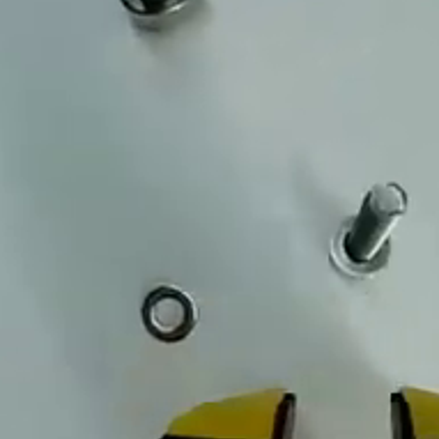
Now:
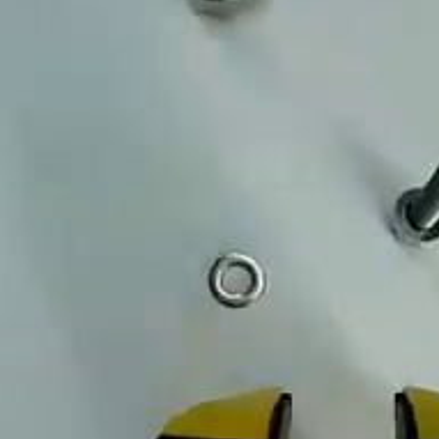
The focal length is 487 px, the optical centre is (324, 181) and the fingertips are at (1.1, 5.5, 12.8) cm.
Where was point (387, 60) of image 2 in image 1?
[334, 71]
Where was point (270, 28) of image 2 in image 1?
[210, 41]
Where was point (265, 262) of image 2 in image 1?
[197, 293]
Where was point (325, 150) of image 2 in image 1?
[262, 172]
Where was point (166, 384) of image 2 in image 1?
[113, 415]
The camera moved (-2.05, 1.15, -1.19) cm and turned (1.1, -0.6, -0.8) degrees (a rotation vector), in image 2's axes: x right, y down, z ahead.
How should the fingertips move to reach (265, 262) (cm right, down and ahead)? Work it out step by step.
Same point in image 1: (197, 293)
Lens distortion: small
Corrected for the turn = (197, 293) rotated by (-1.1, 0.6, 0.8) degrees = (200, 301)
Shift in x = 200 - 265 = -65 px
Pixels from centre = 200 - 324 = -124 px
Depth = (focal length × move right - pixels from centre × move ahead) / shift = (487 × (-2.05) - (-124) × (-1.19)) / (-65) = (-998.35 - 147.56) / (-65) = -1145.91 / (-65) = 17.6 cm
Right of the camera = (x - centre x) × depth / focal length = (265 - 324) × 17.6 / 487 = -2.1 cm
Down from the camera = (y - centre y) × depth / focal length = (262 - 181) × 17.6 / 487 = 2.9 cm
Offset = (right, down, depth) - fingertips = (-2.1, 2.9, 17.6) - (1.1, 5.5, 12.8) = (-3.2, -2.6, 4.8) cm
Between the fingers? no
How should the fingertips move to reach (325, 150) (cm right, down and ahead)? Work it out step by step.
Same point in image 1: (262, 172)
Lens distortion: small
Corrected for the turn = (262, 172) rotated by (-1.1, 0.6, 0.8) degrees = (267, 181)
Shift in x = 267 - 325 = -58 px
Pixels from centre = 267 - 324 = -57 px
Depth = (focal length × move right - pixels from centre × move ahead) / shift = (487 × (-2.05) - (-57) × (-1.19)) / (-58) = (-998.35 - 67.83) / (-58) = -1066.18 / (-58) = 18.4 cm
Right of the camera = (x - centre x) × depth / focal length = (325 - 324) × 18.4 / 487 = 0.0 cm
Down from the camera = (y - centre y) × depth / focal length = (150 - 181) × 18.4 / 487 = -1.2 cm
Offset = (right, down, depth) - fingertips = (0.0, -1.2, 18.4) - (1.1, 5.5, 12.8) = (-1.1, -6.7, 5.6) cm
Between the fingers? no
